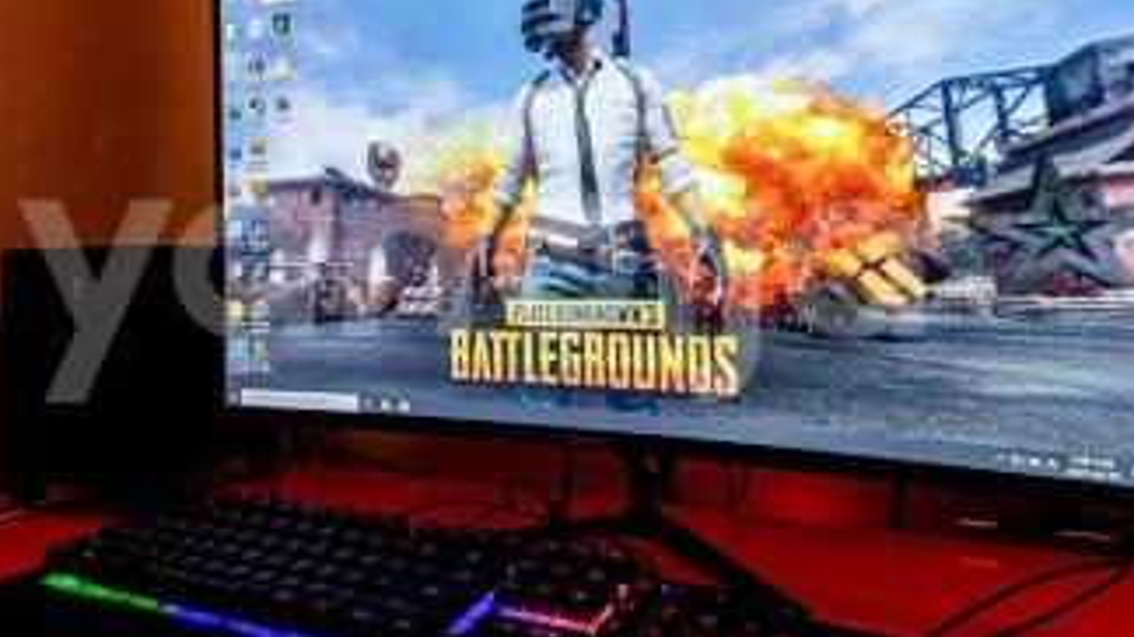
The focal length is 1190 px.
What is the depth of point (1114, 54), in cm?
62.1
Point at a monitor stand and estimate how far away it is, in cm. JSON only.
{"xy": [659, 523], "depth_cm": 80.4}
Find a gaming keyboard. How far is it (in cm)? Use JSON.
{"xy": [456, 614], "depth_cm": 59.8}
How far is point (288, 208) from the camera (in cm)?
94.0
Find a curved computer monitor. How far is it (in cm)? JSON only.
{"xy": [743, 155], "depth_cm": 74.5}
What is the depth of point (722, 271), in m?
0.753
